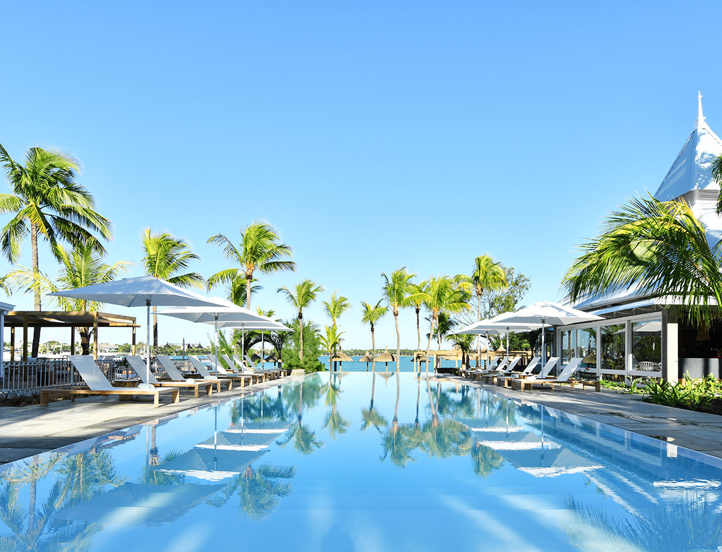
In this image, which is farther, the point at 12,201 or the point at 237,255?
the point at 237,255

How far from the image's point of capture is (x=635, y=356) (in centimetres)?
1833

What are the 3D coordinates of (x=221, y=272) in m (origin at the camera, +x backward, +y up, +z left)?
(-26.53, 0.14, 6.49)

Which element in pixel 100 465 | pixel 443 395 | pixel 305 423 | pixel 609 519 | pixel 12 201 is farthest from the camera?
pixel 12 201

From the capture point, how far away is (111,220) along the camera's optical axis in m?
22.0

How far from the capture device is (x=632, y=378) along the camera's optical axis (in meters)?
18.2

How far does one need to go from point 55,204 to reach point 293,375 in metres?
12.4

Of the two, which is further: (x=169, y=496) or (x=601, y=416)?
(x=601, y=416)

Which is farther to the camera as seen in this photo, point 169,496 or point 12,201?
point 12,201

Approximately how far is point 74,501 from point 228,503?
52.0 inches

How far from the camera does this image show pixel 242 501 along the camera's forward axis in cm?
502

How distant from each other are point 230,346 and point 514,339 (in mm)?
15904

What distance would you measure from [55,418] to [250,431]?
355 centimetres

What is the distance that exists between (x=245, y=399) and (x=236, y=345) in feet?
60.9

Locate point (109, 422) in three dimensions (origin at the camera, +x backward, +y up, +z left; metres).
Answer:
(-9.12, -2.34, 4.01)

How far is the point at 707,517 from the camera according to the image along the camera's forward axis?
4.56 meters

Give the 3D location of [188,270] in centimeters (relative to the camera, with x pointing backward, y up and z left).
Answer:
(-2591, 25, 781)

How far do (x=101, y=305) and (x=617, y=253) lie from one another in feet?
76.2

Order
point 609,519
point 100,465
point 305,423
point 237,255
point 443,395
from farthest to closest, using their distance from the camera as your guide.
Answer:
point 237,255 → point 443,395 → point 305,423 → point 100,465 → point 609,519

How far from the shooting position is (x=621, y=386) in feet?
58.4

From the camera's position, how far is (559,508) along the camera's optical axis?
16.0 feet

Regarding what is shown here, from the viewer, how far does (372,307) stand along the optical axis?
122 feet

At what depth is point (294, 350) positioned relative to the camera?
29.2 meters
